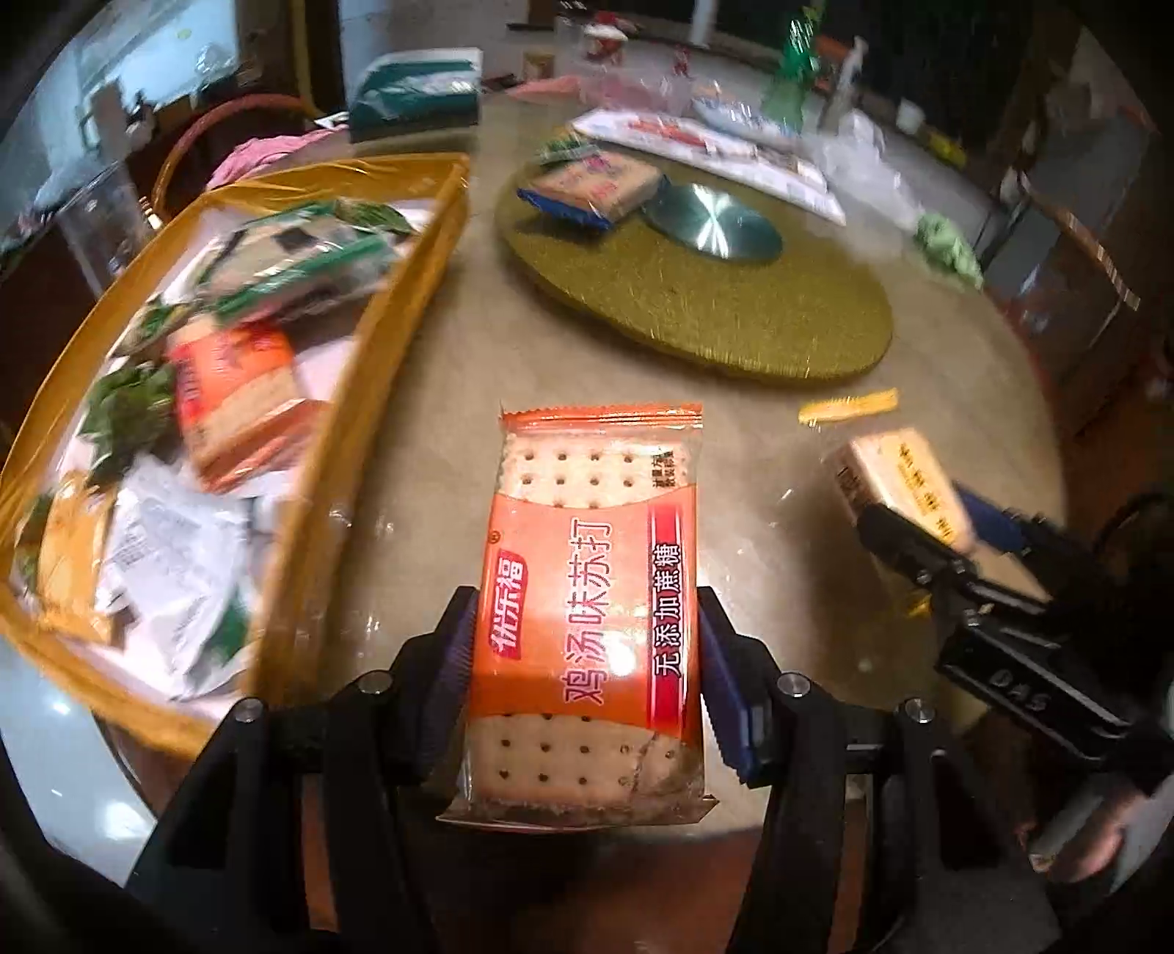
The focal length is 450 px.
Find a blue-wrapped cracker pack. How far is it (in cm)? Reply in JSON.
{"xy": [595, 184], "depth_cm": 25.5}
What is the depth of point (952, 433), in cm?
25.7
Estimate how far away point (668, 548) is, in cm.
11.1
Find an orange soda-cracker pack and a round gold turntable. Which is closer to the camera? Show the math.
Orange soda-cracker pack: at (580, 514), depth ≈ 11.7 cm
Round gold turntable: at (698, 316), depth ≈ 24.0 cm
Comparison: 11.7 < 24.0
Closer: orange soda-cracker pack
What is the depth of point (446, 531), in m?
0.181
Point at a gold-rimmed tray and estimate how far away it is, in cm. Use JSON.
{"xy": [419, 294], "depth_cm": 17.9}
